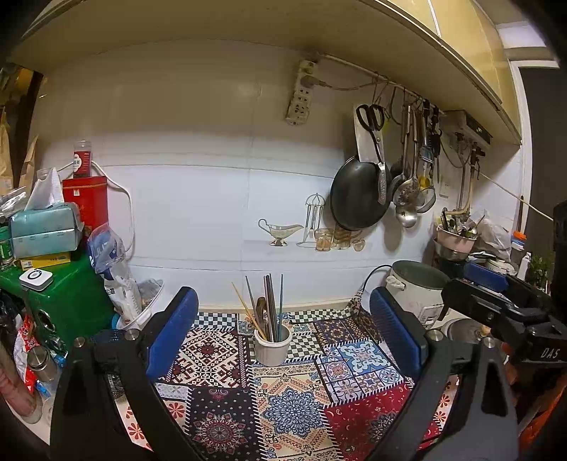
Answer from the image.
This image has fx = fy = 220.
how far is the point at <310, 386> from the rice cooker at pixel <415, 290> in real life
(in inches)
16.8 in

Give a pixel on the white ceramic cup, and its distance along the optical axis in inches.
<271, 347>, 17.8 in

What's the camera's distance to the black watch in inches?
I can't find the black watch in this picture.

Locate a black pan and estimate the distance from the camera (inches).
<358, 193>, 22.7 in

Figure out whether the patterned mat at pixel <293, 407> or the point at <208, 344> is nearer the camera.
The patterned mat at pixel <293, 407>

